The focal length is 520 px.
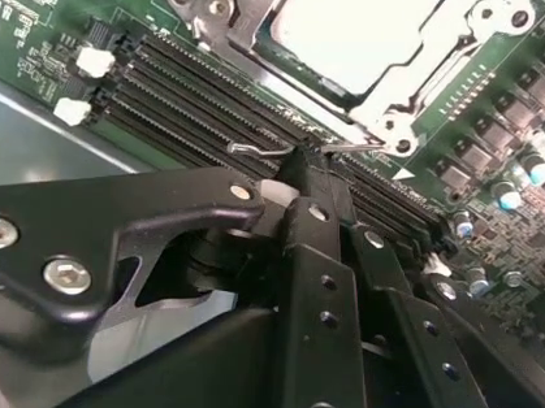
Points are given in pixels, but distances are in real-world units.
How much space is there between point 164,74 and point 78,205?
0.105m

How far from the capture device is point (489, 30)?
0.534 ft

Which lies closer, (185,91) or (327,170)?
(327,170)

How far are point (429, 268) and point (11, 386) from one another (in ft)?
0.542

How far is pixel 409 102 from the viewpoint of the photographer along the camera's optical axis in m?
0.177

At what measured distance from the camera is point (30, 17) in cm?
17.3

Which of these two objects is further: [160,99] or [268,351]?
[160,99]

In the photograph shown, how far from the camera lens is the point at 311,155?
154 millimetres

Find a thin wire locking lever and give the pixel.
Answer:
(252, 151)

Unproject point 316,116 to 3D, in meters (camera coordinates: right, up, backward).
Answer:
(0.016, 0.032, -0.186)

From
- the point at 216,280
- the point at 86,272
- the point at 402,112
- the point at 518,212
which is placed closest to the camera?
the point at 86,272

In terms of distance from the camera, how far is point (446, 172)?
189mm

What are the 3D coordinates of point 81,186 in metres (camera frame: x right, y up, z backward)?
(-0.032, 0.003, -0.088)

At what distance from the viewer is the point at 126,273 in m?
0.092

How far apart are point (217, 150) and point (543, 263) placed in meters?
0.145

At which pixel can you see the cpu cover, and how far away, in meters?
(474, 18), 0.159 meters

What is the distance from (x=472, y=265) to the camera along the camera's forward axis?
22.0cm

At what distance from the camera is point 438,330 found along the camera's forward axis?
0.093 m

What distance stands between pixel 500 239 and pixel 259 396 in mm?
172
